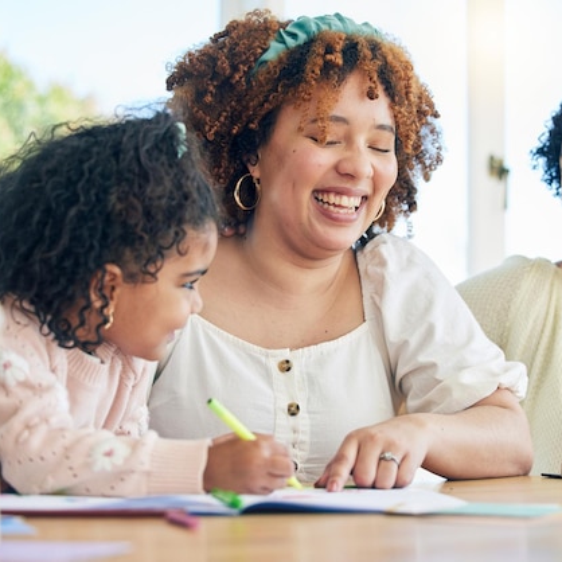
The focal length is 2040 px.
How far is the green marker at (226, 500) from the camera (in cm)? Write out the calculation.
Edge pixels: (211, 490), (242, 506)
Real size parallel to the image plane: about 2.7 cm
Size in pixels = sqrt((242 - 211)^2 + (506 - 490)^2) = 35 px
Distance = focal length * real size / size in pixels = 2040 * 2.7 / 35 = 157.4 cm
